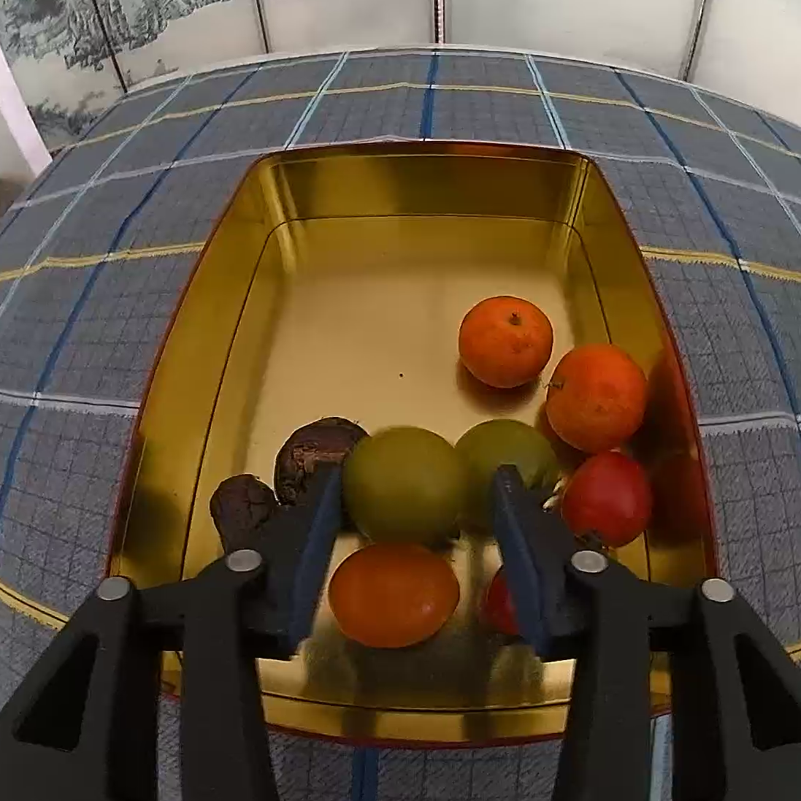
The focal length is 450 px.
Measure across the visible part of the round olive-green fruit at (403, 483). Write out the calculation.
Physical size ≈ 3.3 cm
Opposite edges: (401, 541), (407, 426)
Apparent size = √((407 - 401)² + (541 - 426)²) = 115 px
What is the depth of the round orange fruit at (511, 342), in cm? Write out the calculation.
Physical size ≈ 3.6 cm
Opposite edges: (458, 342), (552, 342)
Apparent size = 552 - 458 = 94 px
Depth = focal length × physical size / apparent size = 450 × 3.6 / 94 = 17.2 cm
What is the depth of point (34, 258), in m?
0.258
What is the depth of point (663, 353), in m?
0.139
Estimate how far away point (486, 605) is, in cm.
12.3
